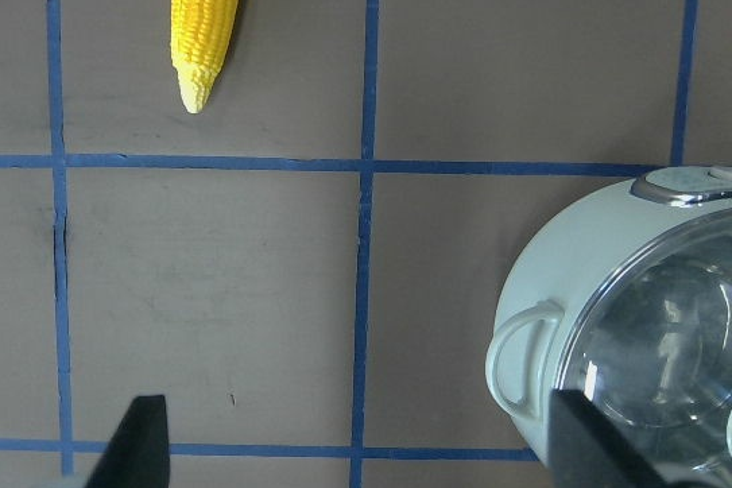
Question: Before grasping, the arm should get the lid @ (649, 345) into the image centre. Should the camera yaw right or left?
Answer: right

Question: With pixel x growing to the right, is the lid's x-coordinate smaller or larger than the gripper's in the camera image?
Answer: larger

